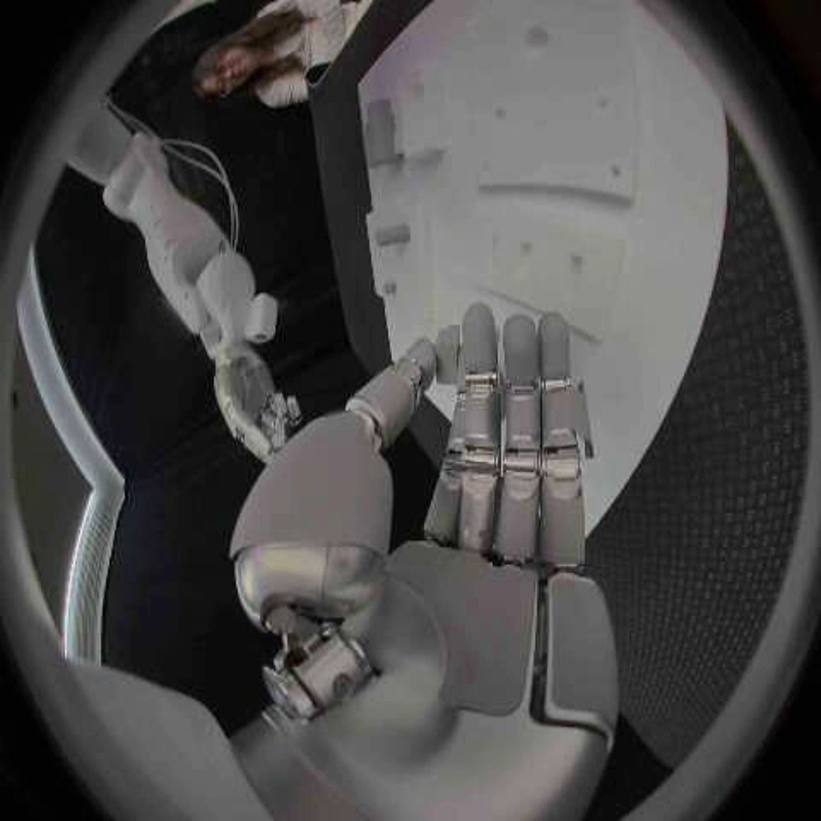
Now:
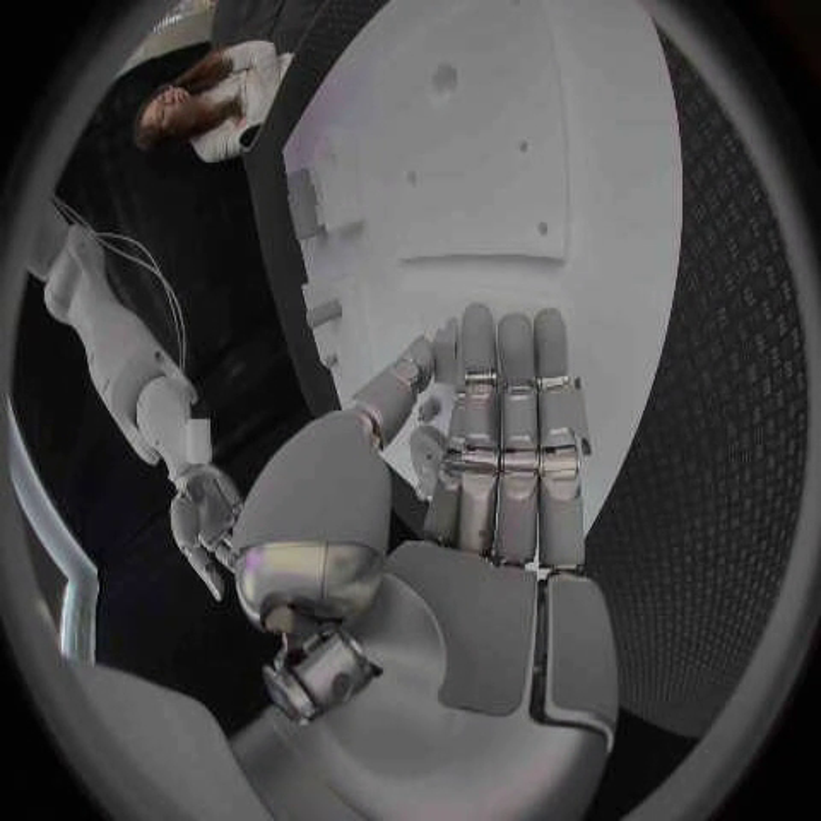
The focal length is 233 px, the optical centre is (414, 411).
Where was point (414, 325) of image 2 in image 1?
[484, 251]
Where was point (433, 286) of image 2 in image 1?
[508, 214]
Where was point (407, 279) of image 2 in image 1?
[483, 207]
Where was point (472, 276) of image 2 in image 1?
[547, 208]
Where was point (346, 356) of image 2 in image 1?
[406, 284]
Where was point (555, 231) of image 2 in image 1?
[625, 175]
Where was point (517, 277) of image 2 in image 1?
[588, 214]
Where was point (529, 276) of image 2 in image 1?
[599, 213]
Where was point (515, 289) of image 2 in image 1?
[586, 224]
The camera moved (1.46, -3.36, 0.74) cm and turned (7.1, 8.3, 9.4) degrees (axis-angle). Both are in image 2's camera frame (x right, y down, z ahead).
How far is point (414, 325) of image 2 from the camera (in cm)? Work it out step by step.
Match in image 1: (484, 251)
Lens distortion: too large to triangulate
Depth ≈ 17.3 cm
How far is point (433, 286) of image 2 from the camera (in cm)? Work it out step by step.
Match in image 1: (508, 214)
Lens distortion: too large to triangulate
Depth ≈ 14.4 cm
